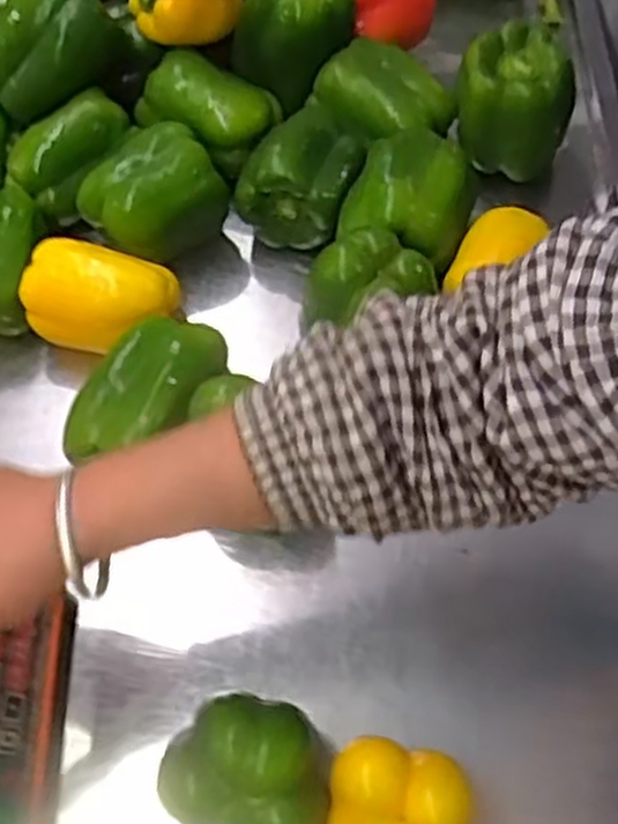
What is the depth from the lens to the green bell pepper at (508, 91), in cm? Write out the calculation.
Edges: (517, 19), (517, 183)
Real span parallel to the image plane: about 12.8 cm
Span in the image = 183 - 19 = 164 px
Focal length: about 900 px
Depth = focal length * real span / span in the image = 900 * 12.8 / 164 = 70.2 cm
